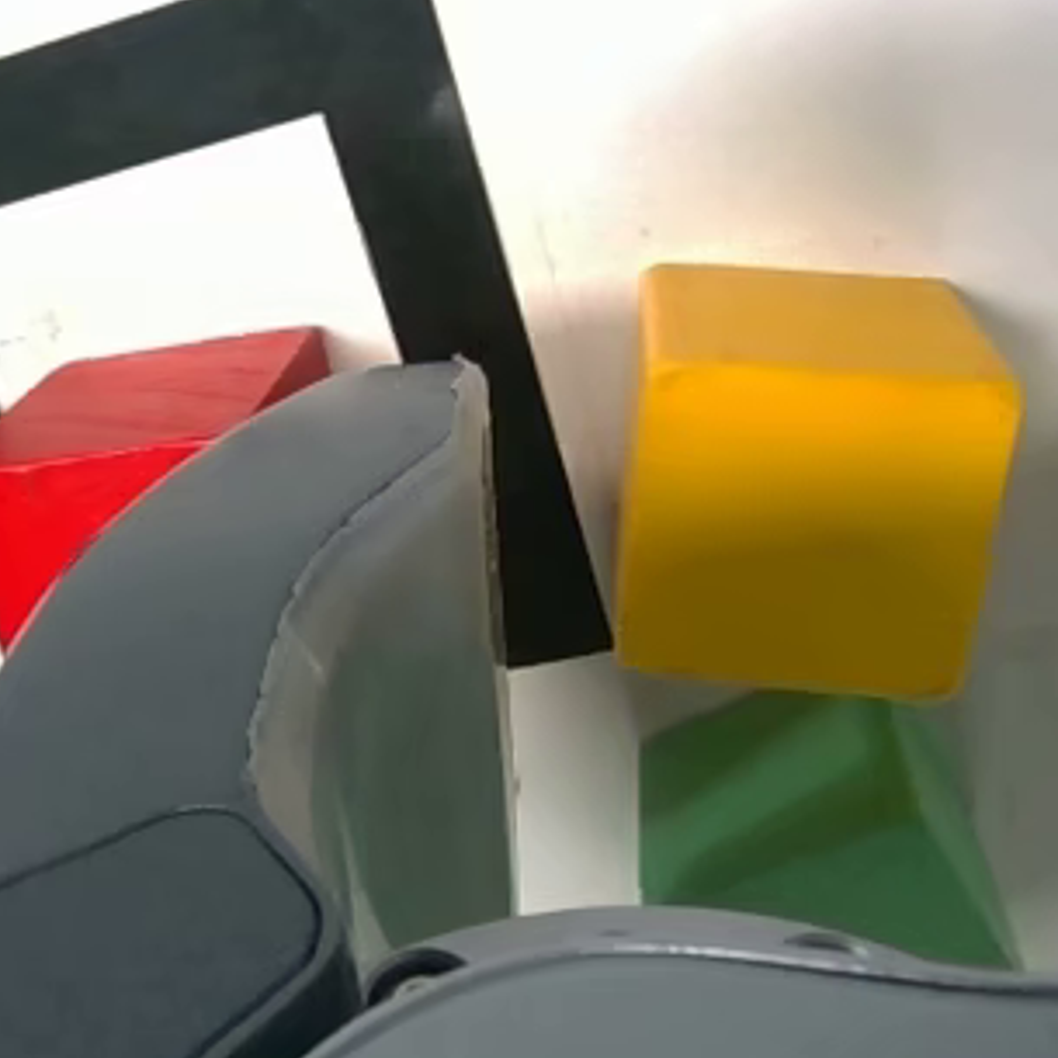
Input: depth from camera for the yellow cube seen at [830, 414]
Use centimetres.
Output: Approx. 14.2 centimetres.
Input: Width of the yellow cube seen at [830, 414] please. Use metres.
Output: Approx. 0.039 metres.
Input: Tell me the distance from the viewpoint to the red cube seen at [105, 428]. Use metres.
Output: Approx. 0.168 metres.
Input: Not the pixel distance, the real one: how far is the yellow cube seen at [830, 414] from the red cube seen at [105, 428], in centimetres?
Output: Approx. 8.7 centimetres.
